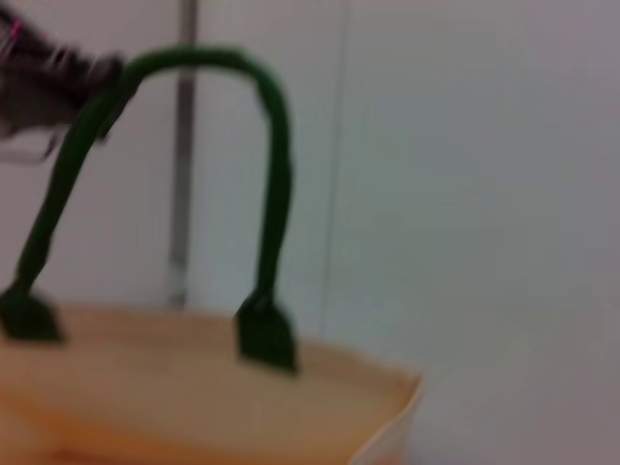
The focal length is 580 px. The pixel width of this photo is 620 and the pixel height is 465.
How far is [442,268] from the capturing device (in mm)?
542

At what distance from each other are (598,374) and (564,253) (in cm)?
9.5

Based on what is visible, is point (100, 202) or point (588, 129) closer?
point (588, 129)

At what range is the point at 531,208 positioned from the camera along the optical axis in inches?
18.46

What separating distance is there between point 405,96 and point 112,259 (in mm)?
539

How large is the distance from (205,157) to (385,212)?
1.137ft

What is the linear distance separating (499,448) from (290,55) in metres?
0.46

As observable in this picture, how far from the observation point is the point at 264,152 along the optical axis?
729 millimetres

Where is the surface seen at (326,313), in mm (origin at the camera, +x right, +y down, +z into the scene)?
(12, 90, 660)

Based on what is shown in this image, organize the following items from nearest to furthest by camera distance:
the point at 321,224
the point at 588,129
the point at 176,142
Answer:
the point at 588,129, the point at 321,224, the point at 176,142

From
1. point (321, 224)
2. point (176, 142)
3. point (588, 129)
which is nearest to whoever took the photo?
point (588, 129)

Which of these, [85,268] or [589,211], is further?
[85,268]

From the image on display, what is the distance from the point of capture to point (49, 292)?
0.84 meters

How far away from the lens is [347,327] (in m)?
0.64

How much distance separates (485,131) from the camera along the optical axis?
492 millimetres

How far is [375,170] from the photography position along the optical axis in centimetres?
58.9

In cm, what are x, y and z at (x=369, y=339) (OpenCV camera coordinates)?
(5.6, 11.1, 61.7)

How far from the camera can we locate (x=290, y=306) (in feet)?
2.32

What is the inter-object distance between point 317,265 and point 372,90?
0.20 m

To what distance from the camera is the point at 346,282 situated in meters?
0.63

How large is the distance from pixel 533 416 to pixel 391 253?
192mm

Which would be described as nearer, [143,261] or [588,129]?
[588,129]

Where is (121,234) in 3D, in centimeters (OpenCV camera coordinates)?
(-29.4, 0.2, 88.8)
